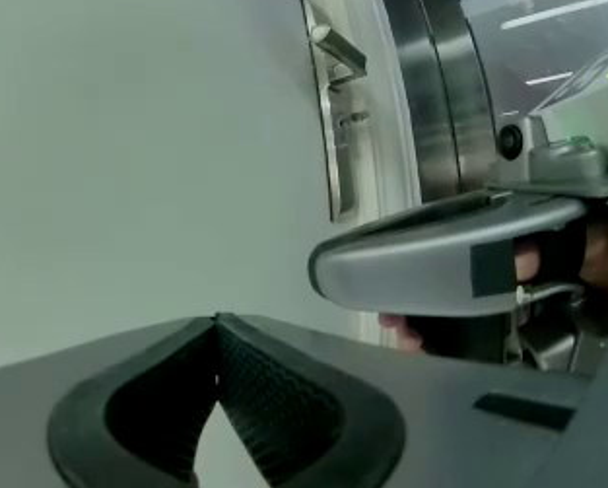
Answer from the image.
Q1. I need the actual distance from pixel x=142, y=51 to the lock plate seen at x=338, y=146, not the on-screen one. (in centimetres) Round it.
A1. 28 cm.

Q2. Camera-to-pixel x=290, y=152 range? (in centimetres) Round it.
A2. 31 cm.

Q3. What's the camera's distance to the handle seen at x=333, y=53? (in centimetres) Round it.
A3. 27 cm.

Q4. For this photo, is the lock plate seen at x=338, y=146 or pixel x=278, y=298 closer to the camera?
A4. Pixel x=278, y=298.

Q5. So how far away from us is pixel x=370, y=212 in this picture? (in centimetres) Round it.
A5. 45 cm.

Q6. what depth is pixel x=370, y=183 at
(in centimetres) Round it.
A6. 44 cm.

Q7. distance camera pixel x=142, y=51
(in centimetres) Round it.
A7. 15 cm.

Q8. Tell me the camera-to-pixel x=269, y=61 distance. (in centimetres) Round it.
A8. 28 cm.

